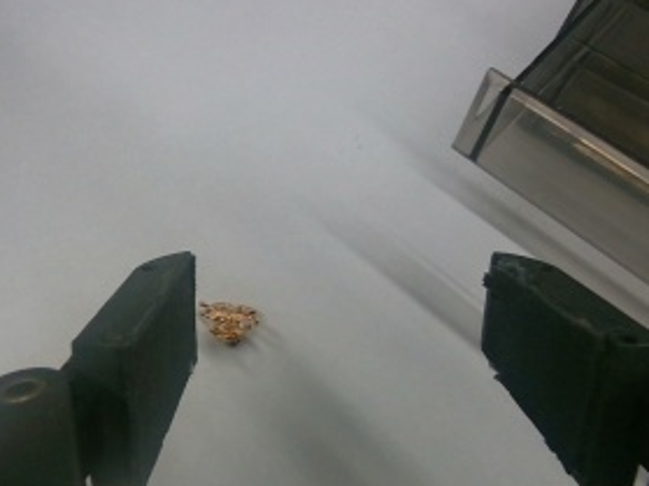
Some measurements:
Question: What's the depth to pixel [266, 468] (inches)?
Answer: About 5.2 inches.

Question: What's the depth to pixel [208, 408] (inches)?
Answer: About 5.5 inches.

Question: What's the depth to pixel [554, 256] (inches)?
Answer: About 7.0 inches.

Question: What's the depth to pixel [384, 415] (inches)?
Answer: About 5.6 inches.

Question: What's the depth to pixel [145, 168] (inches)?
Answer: About 7.0 inches.

